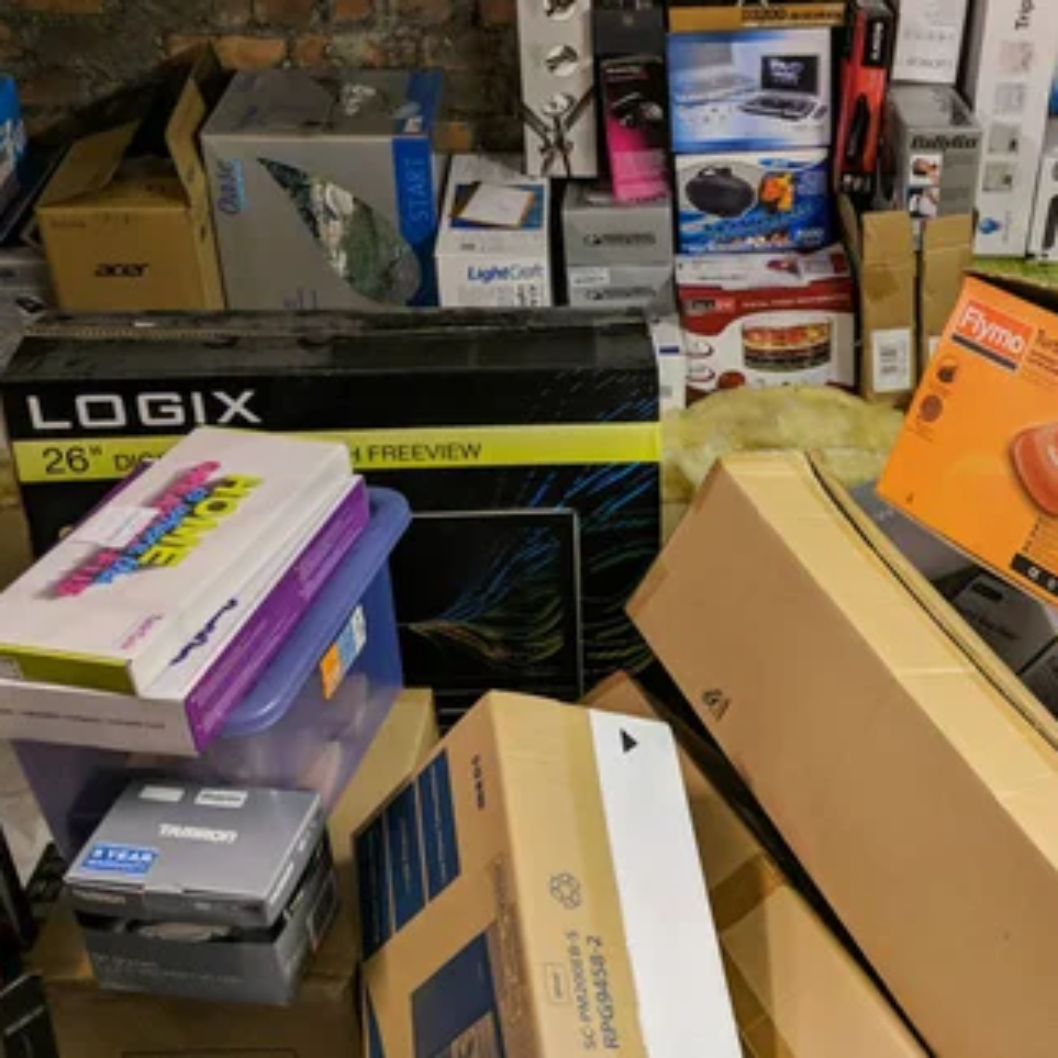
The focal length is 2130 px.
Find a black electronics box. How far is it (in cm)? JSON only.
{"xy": [416, 430], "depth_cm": 243.6}
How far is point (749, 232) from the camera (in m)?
3.38
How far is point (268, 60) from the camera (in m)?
3.48
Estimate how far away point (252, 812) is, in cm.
198.8
